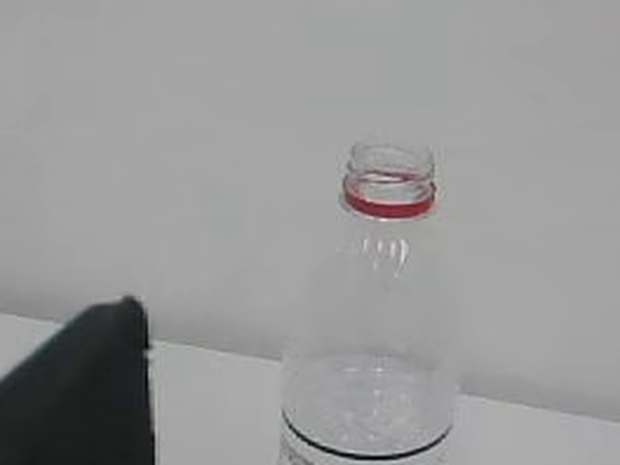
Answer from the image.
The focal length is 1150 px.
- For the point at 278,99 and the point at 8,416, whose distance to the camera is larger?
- the point at 278,99
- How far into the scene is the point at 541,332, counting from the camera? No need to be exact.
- about 0.64 meters
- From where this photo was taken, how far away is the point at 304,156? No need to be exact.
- about 0.63 meters
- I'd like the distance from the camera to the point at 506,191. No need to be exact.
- about 0.60 meters
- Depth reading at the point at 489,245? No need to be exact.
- about 0.62 meters
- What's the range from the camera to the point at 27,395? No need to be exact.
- about 0.10 meters
